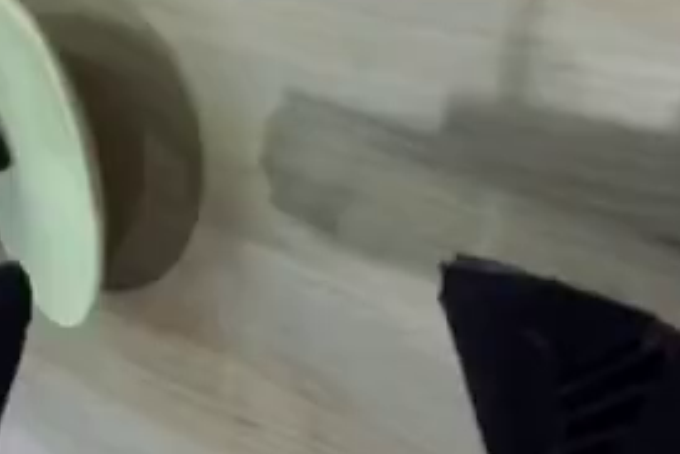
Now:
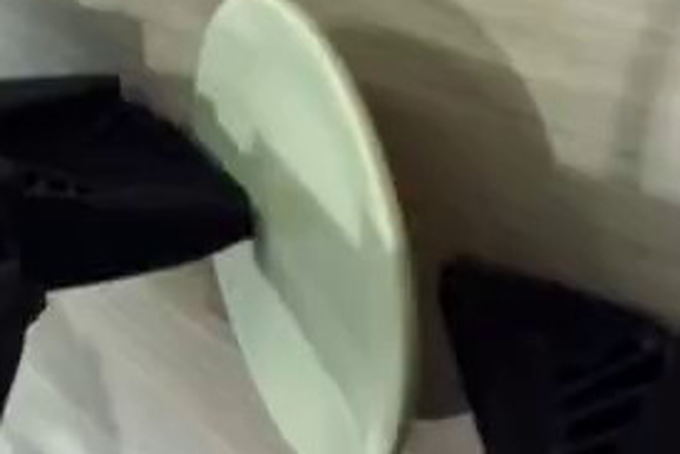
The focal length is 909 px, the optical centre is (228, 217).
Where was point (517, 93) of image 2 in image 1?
[161, 48]
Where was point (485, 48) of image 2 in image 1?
[139, 21]
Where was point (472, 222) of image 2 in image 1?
[149, 140]
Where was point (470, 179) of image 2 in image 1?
[144, 111]
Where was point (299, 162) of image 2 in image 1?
[27, 106]
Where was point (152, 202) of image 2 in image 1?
out of view
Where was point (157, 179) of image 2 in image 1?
out of view
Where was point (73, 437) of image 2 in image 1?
out of view
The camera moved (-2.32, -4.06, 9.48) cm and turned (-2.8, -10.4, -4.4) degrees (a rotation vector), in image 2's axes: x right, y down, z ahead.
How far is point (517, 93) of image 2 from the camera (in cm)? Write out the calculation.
Same point in image 1: (161, 48)
Lens distortion: small
With the camera's turn undone = (161, 48) rotated by (2.8, 10.4, 4.4) degrees = (342, 2)
Disparity in x = 342 - 517 = -175 px
Pixels from centre = 342 - 228 = 114 px
Depth = (focal length * move right - pixels from centre * move ahead) / disparity = (909 * (-2.32) - 114 * 9.48) / (-175) = (-2108.88 - 1080.72) / (-175) = -3189.6 / (-175) = 18.2 cm
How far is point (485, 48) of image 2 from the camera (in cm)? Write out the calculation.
Same point in image 1: (139, 21)
Lens distortion: small
With the camera's turn undone = (139, 21) rotated by (2.8, 10.4, 4.4) degrees = (322, -26)
Disparity in x = 322 - 485 = -163 px
Pixels from centre = 322 - 228 = 94 px
Depth = (focal length * move right - pixels from centre * move ahead) / disparity = (909 * (-2.32) - 94 * 9.48) / (-163) = (-2108.88 - 891.12) / (-163) = -3000 / (-163) = 18.4 cm
